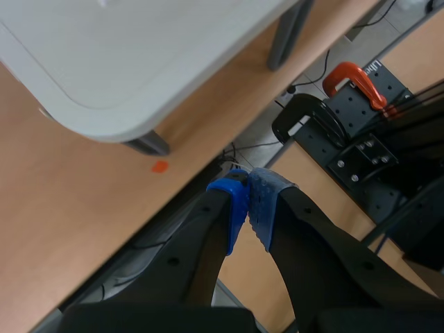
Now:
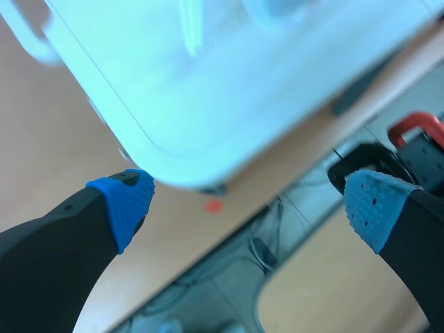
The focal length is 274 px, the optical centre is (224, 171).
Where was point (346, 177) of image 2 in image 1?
[289, 132]
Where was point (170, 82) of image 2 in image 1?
[81, 35]
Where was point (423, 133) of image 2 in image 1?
[350, 83]
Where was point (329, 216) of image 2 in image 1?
[269, 166]
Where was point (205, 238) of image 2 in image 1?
[154, 198]
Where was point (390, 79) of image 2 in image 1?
[321, 32]
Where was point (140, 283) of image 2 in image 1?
[95, 247]
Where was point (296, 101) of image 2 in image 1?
[209, 49]
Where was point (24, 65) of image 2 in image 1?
out of view
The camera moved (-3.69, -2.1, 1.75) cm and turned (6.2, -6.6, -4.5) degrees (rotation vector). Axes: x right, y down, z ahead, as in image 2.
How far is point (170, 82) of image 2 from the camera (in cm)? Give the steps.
Match in image 1: (81, 35)
Lens distortion: small
With the camera's turn undone = (81, 35) rotated by (-6.2, 6.6, 4.5) degrees = (133, 67)
Disparity in x = 133 − 170 = -37 px
Pixels from centre = 133 − 224 = -91 px
Depth = (focal length × move right − pixels from centre × move ahead) ÷ disparity = (274 × (-3.69) − (-91) × 1.75) ÷ (-37) = (-1011.06 − (-159.25)) ÷ (-37) = -851.81 ÷ (-37) = 23.0 cm
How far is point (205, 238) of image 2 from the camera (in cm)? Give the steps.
Match in image 1: (154, 198)
Lens distortion: small
With the camera's turn undone = (154, 198) rotated by (-6.2, 6.6, 4.5) degrees = (183, 223)
Disparity in x = 183 − 205 = -22 px
Pixels from centre = 183 − 224 = -41 px
Depth = (focal length × move right − pixels from centre × move ahead) ÷ disparity = (274 × (-3.69) − (-41) × 1.75) ÷ (-22) = (-1011.06 − (-71.75)) ÷ (-22) = -939.31 ÷ (-22) = 42.7 cm
